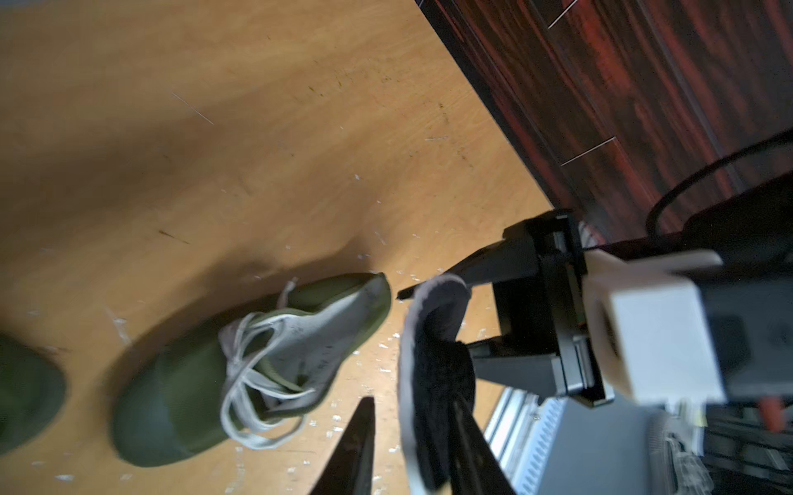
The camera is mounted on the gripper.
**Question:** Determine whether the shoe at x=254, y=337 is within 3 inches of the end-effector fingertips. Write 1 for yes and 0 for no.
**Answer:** 0

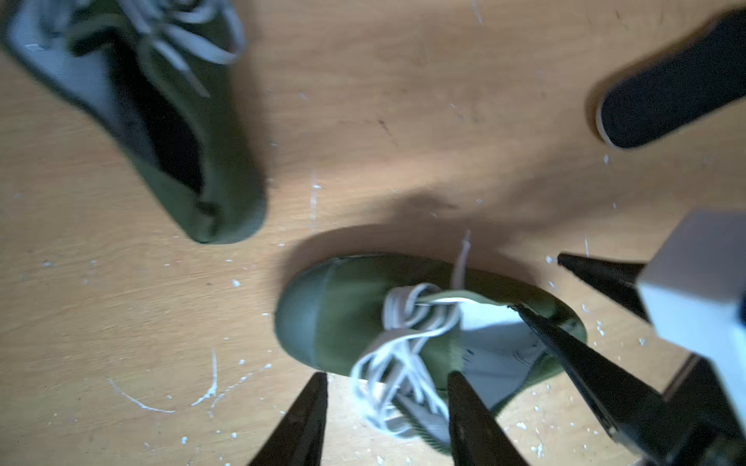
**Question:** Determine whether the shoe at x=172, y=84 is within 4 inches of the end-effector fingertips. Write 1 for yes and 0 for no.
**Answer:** 0

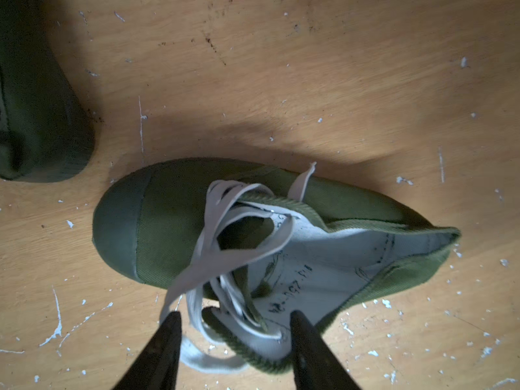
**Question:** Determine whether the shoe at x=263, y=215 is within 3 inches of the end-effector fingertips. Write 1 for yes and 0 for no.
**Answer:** 1

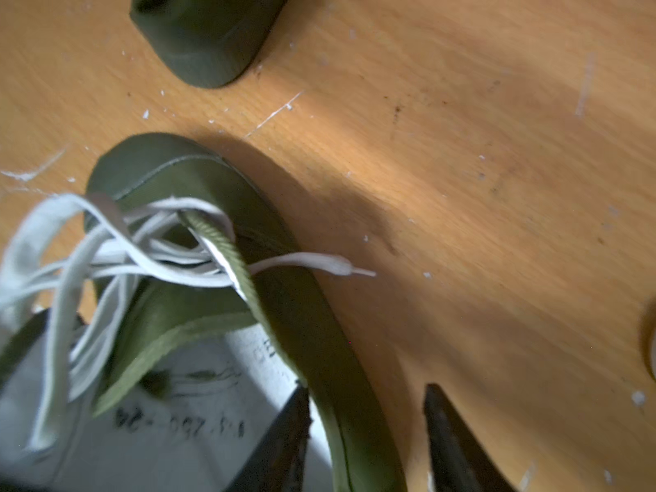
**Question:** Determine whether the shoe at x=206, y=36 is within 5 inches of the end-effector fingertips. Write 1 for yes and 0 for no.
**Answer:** 0

